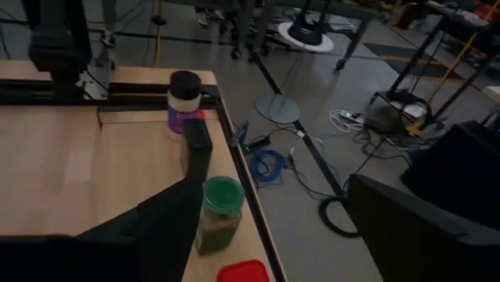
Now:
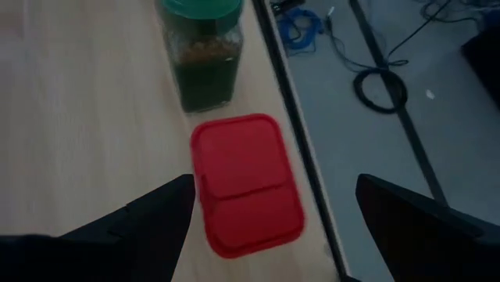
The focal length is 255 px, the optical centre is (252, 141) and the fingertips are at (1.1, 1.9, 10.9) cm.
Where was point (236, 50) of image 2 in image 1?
[237, 221]
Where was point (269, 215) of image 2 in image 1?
out of view
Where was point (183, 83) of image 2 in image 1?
[205, 240]
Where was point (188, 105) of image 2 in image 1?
[202, 251]
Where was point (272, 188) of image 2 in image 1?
out of view
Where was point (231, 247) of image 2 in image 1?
out of view
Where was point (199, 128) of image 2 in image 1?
[220, 271]
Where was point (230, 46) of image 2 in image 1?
[234, 220]
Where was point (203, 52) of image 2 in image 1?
[221, 226]
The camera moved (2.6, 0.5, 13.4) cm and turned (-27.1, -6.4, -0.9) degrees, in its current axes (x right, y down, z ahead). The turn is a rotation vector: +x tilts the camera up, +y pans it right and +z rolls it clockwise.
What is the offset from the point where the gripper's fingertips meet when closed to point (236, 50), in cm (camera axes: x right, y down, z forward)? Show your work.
Match in image 1: (237, 221)
Lens distortion: small
Corrected for the turn = (237, 221) rotated by (27.1, 6.4, 0.9) degrees = (266, 97)
Parallax in y = 97 - 50 = 47 px
Pixels from centre = 97 - 141 = -44 px
Depth = (focal length · move down - pixels from centre · move ahead) / parallax = (255 · 0.5 - (-44) · 13.4) / 47 = (127.5 - (-589.6)) / 47 = 717.1 / 47 = 15.3 cm
Right of the camera = (x - centre x) · depth / focal length = (236 - 252) · 15.3 / 255 = -1.0 cm
Down from the camera = (y - centre y) · depth / focal length = (50 - 141) · 15.3 / 255 = -5.5 cm
From the fingertips = (right, down, depth) - fingertips = (-1.0, -5.5, 15.3) - (1.1, 1.9, 10.9) = (-2.1, -7.4, 4.4) cm
Between the fingers? no
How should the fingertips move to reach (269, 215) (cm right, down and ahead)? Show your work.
Match in image 1: out of view, so can't triangulate
Depth by eye ≈ 12.4 cm
Right of the camera = (x - centre x) · depth / focal length = (269 - 252) · 12.4 / 255 = 0.8 cm
Down from the camera = (y - centre y) · depth / focal length = (215 - 141) · 12.4 / 255 = 3.6 cm
From the fingertips = (right, down, depth) - fingertips = (0.8, 3.6, 12.4) - (1.1, 1.9, 10.9) = (-0.3, 1.7, 1.5) cm
Between the fingers? no
